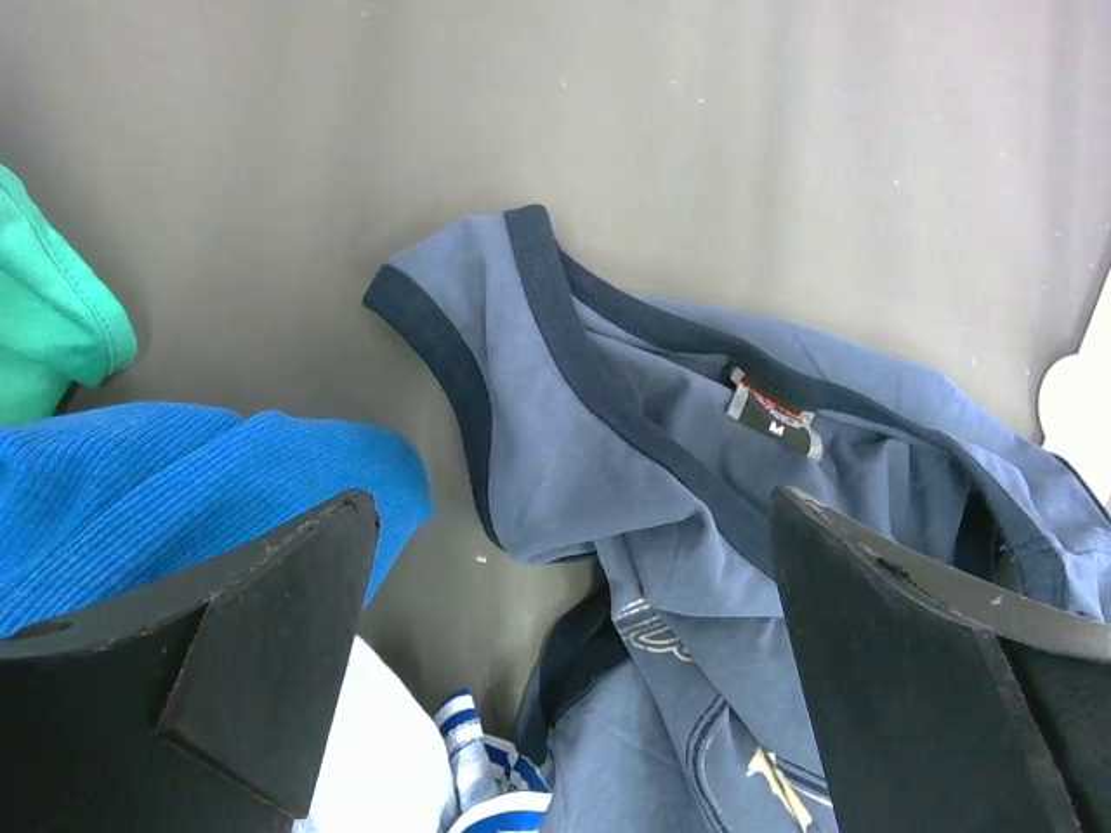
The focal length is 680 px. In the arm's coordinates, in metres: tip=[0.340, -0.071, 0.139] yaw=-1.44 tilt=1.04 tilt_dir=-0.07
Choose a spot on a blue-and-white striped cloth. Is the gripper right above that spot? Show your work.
Blue-and-white striped cloth: pixel (504, 793)
Where the gripper would land: (497, 507)
Gap right in the picture ≈ -0.001 m
Gap up in the picture ≈ -0.083 m
Picture right, in the arm's axes = (cos(yaw), sin(yaw)) = (cos(-1.44), sin(-1.44)) = (0.130, -0.991)
Picture up, in the arm's axes = (-sin(yaw), cos(yaw)) = (0.991, 0.130)
Move = gap right × picture right + gap up × picture up = -0.001 × (0.130, -0.991) + (-0.083) × (0.991, 0.130) = (-0.082, -0.010) m
New position = tip + move = (0.340, -0.071) + (-0.082, -0.010) = (0.258, -0.081) m
Length of the move = √((-0.082)² + (-0.010)²) = 0.083 m
Lined up (within 0.02 m)? 0.083 ≥ 0.02, so no
